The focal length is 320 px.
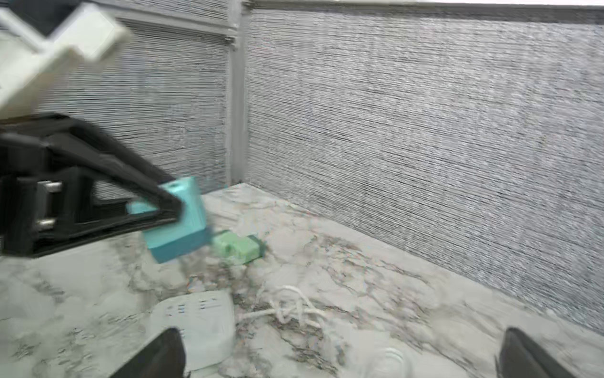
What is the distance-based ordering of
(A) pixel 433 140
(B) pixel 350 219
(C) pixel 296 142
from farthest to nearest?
(C) pixel 296 142 → (B) pixel 350 219 → (A) pixel 433 140

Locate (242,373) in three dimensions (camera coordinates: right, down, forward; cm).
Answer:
(-6.8, 20.7, 41.5)

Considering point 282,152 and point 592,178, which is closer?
point 592,178

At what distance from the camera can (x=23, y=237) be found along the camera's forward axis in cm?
19.8

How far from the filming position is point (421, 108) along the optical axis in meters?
0.590

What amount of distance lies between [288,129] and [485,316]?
592 millimetres

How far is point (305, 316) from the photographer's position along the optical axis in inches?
19.84

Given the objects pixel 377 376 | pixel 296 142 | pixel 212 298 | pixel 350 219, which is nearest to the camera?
pixel 377 376

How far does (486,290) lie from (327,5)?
64.4cm

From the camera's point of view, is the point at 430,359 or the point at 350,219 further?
the point at 350,219

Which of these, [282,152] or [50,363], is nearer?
[50,363]

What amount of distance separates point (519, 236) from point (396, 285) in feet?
0.753

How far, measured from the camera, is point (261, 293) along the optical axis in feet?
1.808

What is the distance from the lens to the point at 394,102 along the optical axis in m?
0.628

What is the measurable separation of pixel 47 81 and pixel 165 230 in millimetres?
103

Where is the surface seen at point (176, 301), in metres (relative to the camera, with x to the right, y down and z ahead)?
(-0.170, 0.143, 0.484)

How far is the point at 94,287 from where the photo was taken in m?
0.561

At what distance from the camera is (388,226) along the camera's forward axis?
2.268 ft

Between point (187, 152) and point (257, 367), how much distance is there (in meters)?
0.590

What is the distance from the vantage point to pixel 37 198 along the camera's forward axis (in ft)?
0.638

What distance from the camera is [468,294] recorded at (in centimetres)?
54.7

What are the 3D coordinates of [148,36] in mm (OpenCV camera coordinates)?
(-334, -319, 747)

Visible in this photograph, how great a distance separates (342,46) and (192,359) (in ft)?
1.963
